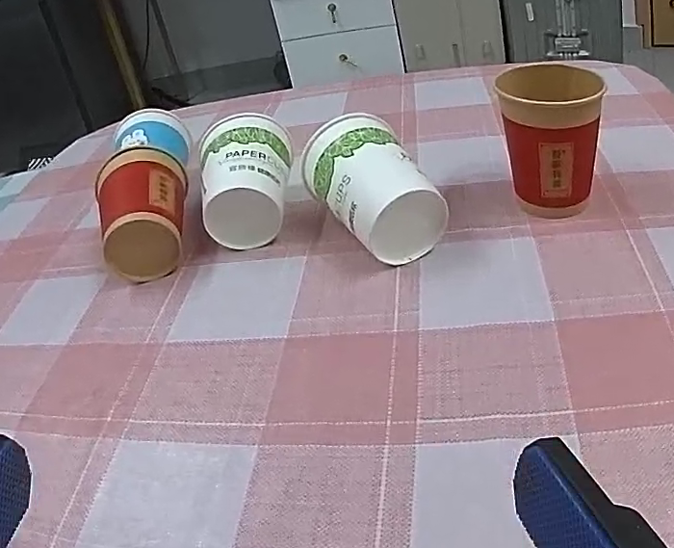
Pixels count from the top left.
Along the viewing direction, how far away is point column 220, row 188, in cm? Number only.
38.0

What is the distance between the camera and point column 545, row 236, in cm? Number only.
35.8

Which one's nearer, point column 574, row 491 or point column 544, row 320?
point column 574, row 491

Give me the depth of point column 61, row 416. Answer in cm. Number only.
30.6

What's the depth of point column 605, row 142 in this frame, in cm? Number only.
44.1

